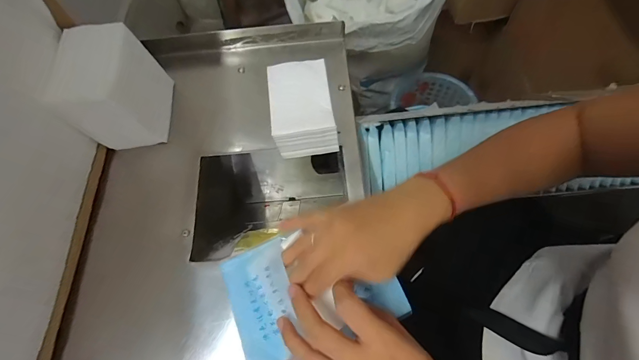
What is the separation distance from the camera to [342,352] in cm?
22.4

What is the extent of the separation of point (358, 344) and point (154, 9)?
5.394 ft

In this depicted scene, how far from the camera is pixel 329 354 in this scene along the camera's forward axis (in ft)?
0.740

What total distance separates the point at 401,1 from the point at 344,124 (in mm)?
689

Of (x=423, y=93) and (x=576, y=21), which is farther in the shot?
(x=423, y=93)

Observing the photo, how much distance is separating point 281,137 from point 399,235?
0.155 m

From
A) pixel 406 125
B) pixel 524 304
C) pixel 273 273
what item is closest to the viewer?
pixel 273 273

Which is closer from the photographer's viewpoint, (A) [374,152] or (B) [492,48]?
(A) [374,152]

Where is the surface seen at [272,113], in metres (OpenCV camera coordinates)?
(-0.051, -0.072, 0.324)

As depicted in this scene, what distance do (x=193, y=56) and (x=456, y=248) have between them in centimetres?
51.6

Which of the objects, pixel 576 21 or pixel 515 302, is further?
pixel 576 21

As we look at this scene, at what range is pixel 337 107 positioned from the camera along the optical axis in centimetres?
38.6

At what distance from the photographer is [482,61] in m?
1.011

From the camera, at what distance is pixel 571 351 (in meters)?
0.288

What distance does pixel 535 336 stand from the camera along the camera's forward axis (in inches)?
11.88

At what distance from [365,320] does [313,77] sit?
25.6 centimetres

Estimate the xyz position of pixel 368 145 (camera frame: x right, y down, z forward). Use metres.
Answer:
(0.067, -0.048, 0.409)

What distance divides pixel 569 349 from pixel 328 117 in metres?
0.328

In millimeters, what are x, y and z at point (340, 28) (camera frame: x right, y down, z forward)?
(29, -209, 412)

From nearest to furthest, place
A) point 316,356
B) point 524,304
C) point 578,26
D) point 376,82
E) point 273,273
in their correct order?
point 316,356 < point 273,273 < point 524,304 < point 578,26 < point 376,82

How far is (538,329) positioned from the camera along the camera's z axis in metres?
0.300

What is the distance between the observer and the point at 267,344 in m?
0.274

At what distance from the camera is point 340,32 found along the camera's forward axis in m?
0.418
